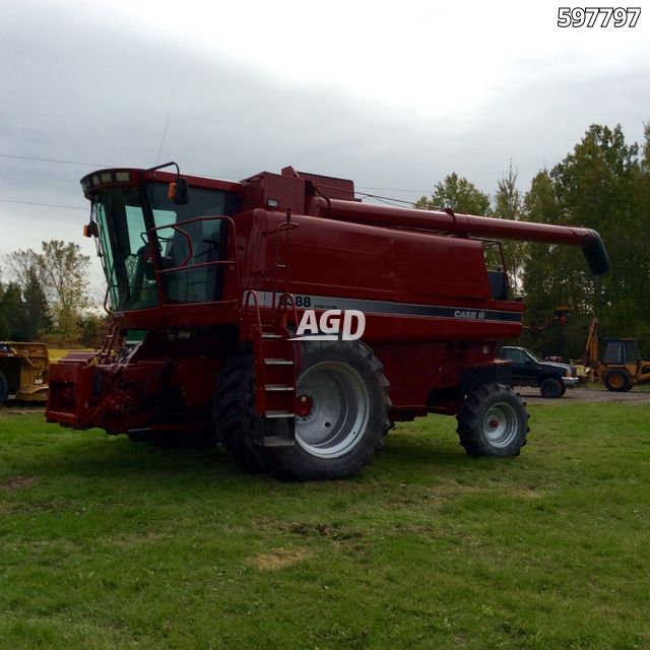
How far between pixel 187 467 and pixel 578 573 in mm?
4869

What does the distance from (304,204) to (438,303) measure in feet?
6.67

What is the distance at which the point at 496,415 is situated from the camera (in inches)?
410

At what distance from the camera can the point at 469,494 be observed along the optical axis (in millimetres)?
7676

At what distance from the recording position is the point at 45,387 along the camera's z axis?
55.8ft

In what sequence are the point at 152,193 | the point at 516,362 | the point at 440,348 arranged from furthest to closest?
the point at 516,362
the point at 440,348
the point at 152,193

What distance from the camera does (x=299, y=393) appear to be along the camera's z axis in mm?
8172

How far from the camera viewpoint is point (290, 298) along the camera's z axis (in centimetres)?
799

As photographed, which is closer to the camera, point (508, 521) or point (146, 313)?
point (508, 521)

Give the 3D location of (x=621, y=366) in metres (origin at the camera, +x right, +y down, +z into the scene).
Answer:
(11.06, 1.54, 29.50)

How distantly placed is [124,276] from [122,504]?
292 centimetres

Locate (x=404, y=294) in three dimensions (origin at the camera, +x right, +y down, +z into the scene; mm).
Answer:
(921, -358, 9117)

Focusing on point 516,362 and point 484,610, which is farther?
point 516,362

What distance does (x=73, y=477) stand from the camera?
26.3 ft

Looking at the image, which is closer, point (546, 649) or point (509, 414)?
point (546, 649)

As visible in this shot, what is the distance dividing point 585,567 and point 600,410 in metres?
12.7

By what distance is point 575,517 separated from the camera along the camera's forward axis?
6.70m

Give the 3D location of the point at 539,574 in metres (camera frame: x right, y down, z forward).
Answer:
(1.37, 1.59, 5.02)

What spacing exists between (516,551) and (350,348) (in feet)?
10.5

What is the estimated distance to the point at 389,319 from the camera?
896 centimetres

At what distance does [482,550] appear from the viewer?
5.60 metres

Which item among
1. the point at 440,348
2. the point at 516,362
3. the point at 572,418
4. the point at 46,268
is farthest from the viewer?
the point at 46,268

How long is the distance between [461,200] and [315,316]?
125 ft
